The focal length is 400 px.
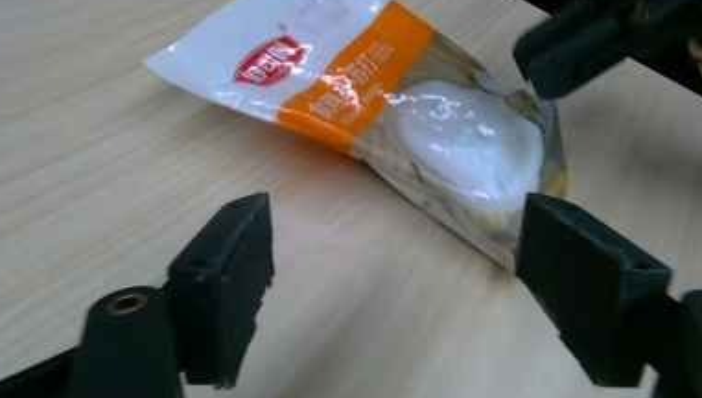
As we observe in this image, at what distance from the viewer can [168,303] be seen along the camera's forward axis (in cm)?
6.7

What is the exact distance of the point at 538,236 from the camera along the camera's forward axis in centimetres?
9.1

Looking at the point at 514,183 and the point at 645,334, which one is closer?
the point at 645,334

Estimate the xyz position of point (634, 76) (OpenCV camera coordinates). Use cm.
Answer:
(23.6, -10.2, 32.3)

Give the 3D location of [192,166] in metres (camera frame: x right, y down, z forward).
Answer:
(-0.075, -0.015, 0.191)

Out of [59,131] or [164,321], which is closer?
[164,321]

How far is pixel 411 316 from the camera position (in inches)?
6.60

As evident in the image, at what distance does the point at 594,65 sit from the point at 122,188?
0.218 metres

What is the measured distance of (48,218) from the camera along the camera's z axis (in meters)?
0.164

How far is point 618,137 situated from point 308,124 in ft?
0.729

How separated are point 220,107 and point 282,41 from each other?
0.049 meters

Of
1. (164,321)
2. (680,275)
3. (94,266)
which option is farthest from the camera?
(680,275)

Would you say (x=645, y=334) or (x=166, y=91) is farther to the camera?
(x=166, y=91)

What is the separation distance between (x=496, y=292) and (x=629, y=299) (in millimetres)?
119

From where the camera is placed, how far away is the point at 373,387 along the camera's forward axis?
0.488ft

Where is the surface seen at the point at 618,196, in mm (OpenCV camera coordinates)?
(160, -2, 234)

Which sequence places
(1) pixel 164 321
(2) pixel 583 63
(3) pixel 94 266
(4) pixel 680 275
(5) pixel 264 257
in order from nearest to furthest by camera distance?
(1) pixel 164 321 → (5) pixel 264 257 → (3) pixel 94 266 → (2) pixel 583 63 → (4) pixel 680 275

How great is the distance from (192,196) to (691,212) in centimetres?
28.6

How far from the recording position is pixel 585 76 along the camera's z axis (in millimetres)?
182

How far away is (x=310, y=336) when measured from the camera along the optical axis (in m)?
0.155

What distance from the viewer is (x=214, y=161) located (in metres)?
0.195

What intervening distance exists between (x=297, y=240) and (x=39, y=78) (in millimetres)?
159

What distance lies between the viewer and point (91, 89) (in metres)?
0.207
